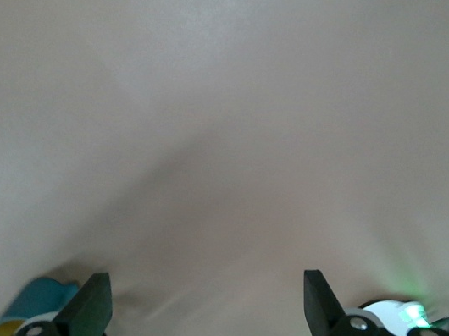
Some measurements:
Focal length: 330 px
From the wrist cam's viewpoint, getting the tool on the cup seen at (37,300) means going down.
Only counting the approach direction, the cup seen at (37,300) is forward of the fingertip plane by 0.29 m.
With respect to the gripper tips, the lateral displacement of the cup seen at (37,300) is 0.27 m left.
